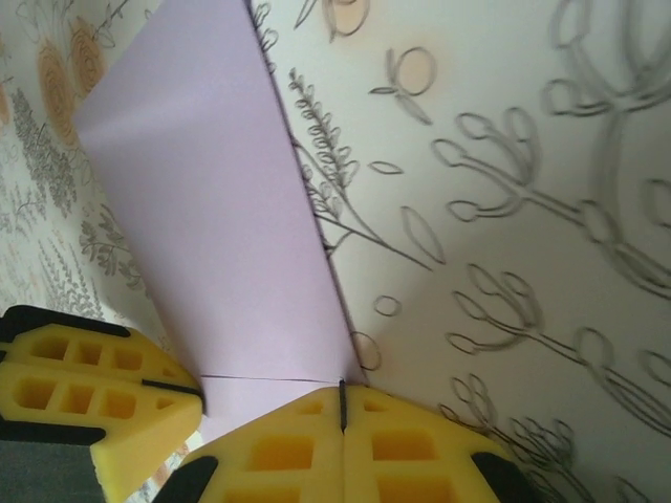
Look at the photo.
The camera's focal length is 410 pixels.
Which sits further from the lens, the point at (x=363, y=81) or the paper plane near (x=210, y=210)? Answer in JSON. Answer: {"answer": "paper plane near (x=210, y=210)"}
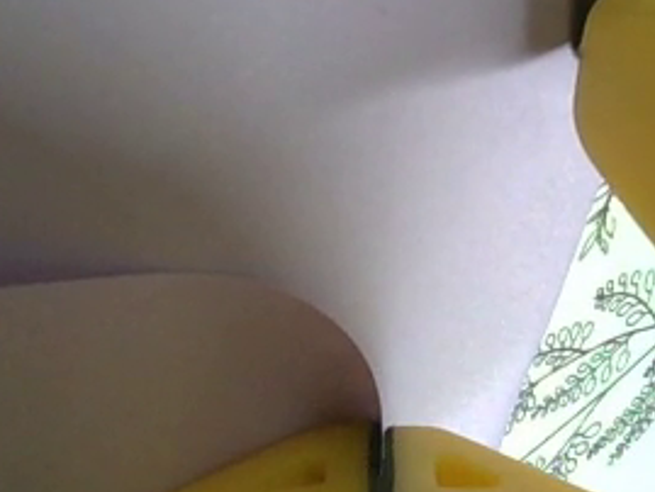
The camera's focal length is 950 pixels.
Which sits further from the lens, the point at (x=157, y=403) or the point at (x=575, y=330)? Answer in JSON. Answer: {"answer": "point at (x=575, y=330)"}
